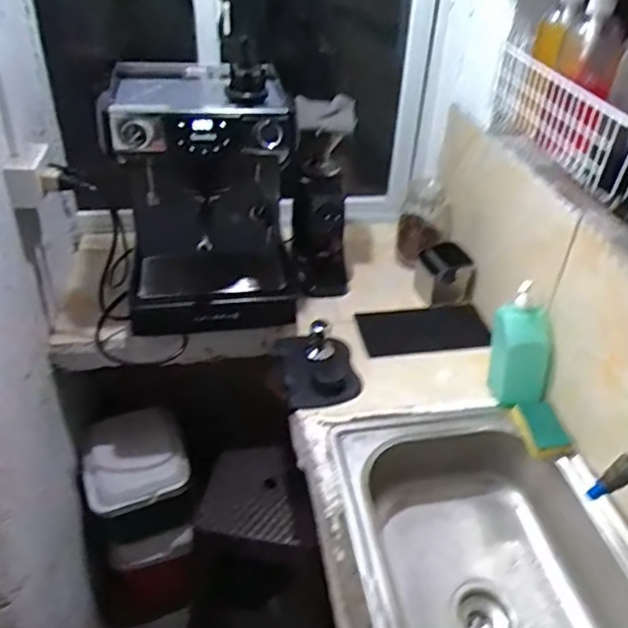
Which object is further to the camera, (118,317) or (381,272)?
(381,272)

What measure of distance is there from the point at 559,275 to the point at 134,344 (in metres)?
0.855

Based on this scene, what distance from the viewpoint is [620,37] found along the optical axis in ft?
2.574

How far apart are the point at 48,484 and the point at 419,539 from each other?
2.331ft

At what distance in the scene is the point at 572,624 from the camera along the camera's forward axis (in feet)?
2.884

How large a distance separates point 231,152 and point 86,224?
695 mm

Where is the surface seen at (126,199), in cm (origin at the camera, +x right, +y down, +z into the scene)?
(-48.4, -29.7, 149.6)

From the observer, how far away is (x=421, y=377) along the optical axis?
1.170 metres

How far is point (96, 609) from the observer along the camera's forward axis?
4.446ft

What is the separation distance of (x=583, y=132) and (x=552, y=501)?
2.094 feet

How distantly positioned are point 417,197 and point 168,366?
0.710m

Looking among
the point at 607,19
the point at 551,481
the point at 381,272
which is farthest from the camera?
the point at 381,272

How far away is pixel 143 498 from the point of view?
1281 millimetres

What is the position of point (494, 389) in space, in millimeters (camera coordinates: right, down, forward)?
(342, 142, 1062)

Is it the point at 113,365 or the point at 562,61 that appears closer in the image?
the point at 562,61

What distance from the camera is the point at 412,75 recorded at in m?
1.418

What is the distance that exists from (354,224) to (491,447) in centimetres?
77.7

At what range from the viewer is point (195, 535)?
4.603 feet

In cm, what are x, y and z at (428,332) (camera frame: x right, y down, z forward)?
(29.6, 4.8, 145.7)

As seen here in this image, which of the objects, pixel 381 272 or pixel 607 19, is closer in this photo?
pixel 607 19

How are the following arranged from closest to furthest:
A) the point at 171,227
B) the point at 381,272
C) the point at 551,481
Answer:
1. the point at 551,481
2. the point at 171,227
3. the point at 381,272

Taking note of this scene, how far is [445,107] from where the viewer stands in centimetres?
144.5

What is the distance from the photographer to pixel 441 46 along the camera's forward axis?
1.361 meters
